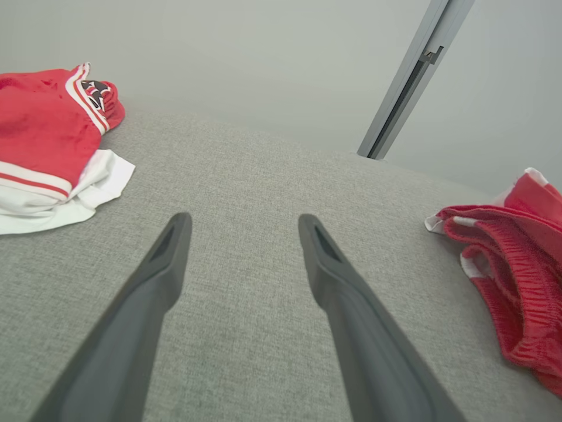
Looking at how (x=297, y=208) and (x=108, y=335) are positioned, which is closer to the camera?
(x=108, y=335)

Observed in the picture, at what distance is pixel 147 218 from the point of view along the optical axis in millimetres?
202

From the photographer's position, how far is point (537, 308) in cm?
18.3

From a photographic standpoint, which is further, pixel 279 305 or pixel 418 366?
pixel 279 305

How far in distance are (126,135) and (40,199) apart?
13.3 cm

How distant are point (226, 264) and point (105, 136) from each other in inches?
7.86

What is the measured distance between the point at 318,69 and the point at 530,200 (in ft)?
1.594

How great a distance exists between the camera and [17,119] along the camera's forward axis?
0.190 meters

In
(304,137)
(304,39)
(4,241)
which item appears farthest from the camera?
(304,137)

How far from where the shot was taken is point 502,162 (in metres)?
0.706

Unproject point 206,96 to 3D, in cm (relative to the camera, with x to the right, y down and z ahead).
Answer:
(-17.2, -26.4, 63.7)

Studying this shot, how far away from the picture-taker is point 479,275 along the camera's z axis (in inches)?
9.61

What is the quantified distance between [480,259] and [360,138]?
486 millimetres

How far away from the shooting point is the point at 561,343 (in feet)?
0.581

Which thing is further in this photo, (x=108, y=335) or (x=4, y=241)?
(x=4, y=241)

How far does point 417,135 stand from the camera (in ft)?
2.234

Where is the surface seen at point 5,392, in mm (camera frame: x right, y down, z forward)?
(-123, 82, 112)

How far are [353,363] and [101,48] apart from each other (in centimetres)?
76.8

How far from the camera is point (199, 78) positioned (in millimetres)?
613

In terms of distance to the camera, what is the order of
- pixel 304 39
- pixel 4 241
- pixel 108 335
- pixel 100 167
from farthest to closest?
pixel 304 39, pixel 100 167, pixel 4 241, pixel 108 335

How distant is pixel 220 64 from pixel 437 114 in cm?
48.7

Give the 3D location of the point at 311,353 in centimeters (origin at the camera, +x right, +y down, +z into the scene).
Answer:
(1.7, 8.0, 16.4)

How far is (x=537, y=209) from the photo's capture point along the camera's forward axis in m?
0.212
